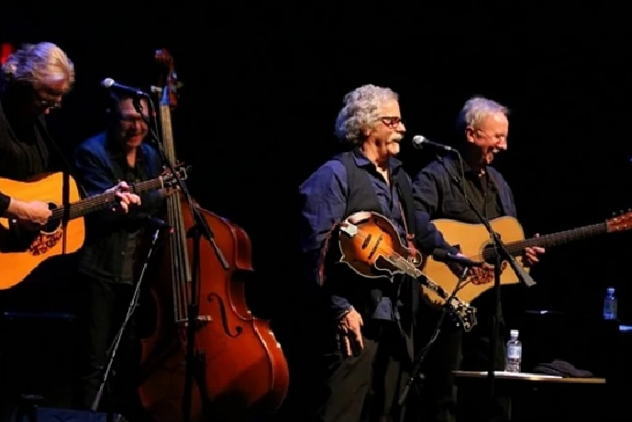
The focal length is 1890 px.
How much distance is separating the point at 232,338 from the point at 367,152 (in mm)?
1167

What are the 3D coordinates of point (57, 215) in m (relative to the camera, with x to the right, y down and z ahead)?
(-1.10, 0.02, 8.02)

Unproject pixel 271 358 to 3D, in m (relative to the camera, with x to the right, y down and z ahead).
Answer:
(-0.21, 0.70, 8.94)

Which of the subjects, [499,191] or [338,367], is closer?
[338,367]

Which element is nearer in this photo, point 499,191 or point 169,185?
point 169,185

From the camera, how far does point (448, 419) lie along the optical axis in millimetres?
9748

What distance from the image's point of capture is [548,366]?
9.50 meters

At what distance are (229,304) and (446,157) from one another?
88.7 inches

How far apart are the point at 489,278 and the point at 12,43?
11.4 ft

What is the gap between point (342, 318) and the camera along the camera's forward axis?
8.38 meters

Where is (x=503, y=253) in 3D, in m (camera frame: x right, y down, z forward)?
(0.88, 0.20, 8.87)

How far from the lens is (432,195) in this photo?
10484 millimetres

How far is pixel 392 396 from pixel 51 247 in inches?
72.4

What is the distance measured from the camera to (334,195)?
8.77 meters

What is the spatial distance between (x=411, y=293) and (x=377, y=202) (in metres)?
0.46

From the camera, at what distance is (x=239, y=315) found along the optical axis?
29.6 ft

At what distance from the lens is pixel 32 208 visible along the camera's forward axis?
7.70 meters

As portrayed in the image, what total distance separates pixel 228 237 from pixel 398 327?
0.98 metres

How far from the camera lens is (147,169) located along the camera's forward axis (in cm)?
995

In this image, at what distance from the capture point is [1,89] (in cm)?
786
